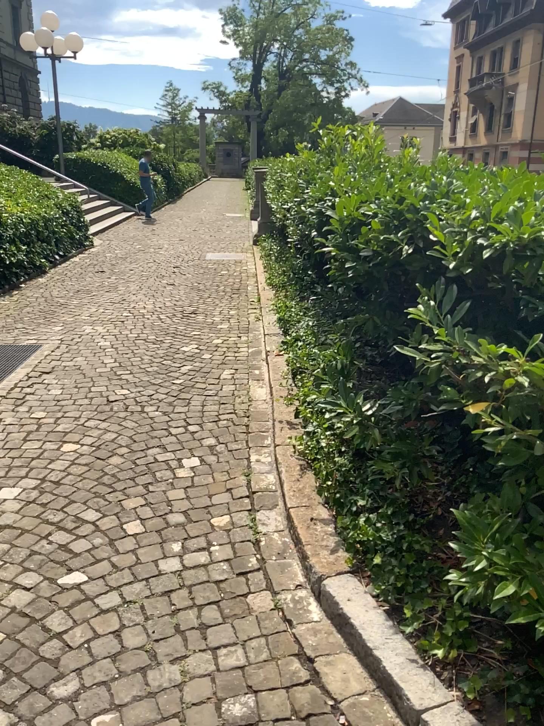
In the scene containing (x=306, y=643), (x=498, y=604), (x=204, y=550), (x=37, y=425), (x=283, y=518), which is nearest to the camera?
(x=498, y=604)

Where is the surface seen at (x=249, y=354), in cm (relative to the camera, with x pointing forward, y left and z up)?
(472, 17, 0)

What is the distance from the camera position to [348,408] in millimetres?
2594

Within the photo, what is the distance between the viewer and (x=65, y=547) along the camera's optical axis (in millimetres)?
2445

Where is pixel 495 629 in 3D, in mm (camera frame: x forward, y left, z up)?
(1790, -669, -816)

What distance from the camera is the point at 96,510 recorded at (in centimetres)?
271

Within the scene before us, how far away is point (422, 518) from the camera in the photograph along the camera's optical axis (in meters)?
2.32

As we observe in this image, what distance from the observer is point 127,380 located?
13.9ft

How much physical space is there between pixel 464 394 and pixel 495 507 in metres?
0.34

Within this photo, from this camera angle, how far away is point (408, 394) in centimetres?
235

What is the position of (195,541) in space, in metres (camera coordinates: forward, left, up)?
(2.49, 0.31, -0.77)

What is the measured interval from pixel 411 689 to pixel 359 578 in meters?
0.46

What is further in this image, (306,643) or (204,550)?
(204,550)

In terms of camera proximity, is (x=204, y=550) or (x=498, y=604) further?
(x=204, y=550)

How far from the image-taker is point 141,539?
98.8 inches

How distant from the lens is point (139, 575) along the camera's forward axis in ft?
7.50

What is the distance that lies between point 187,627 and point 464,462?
1355 mm

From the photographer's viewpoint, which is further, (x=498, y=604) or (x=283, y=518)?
(x=283, y=518)

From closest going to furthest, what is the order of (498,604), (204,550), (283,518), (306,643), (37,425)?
(498,604) < (306,643) < (204,550) < (283,518) < (37,425)

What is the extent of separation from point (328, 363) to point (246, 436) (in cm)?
94

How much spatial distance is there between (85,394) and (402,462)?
7.95ft

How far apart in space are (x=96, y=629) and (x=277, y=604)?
618 mm

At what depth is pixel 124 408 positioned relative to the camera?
149 inches
